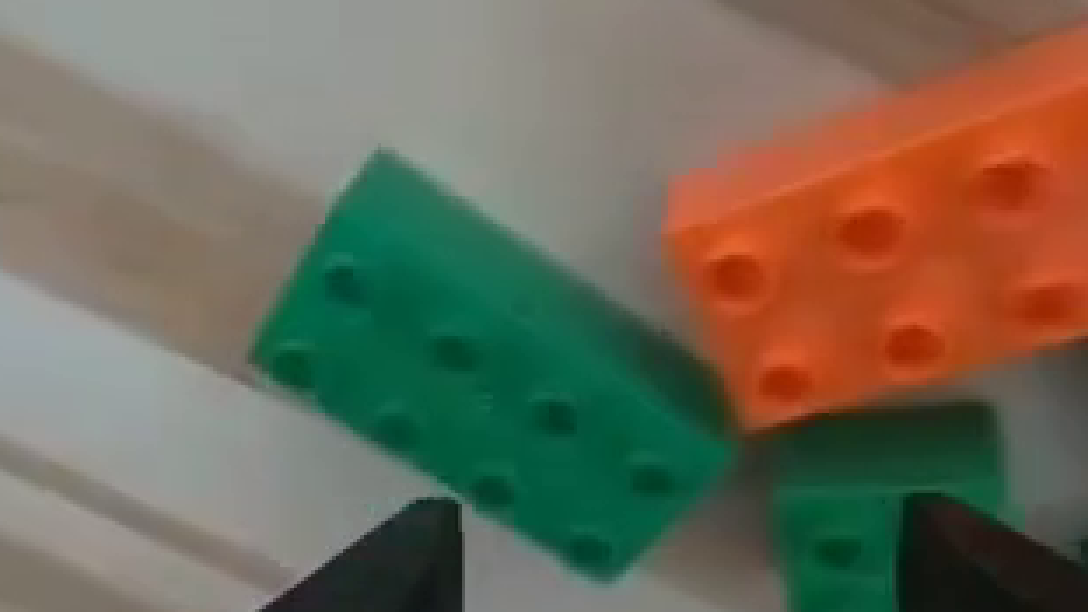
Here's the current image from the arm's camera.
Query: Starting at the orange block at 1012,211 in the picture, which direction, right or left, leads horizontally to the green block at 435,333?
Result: Left
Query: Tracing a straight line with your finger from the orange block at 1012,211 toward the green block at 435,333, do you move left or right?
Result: Left
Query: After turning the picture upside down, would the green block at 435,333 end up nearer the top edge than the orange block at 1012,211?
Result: Yes
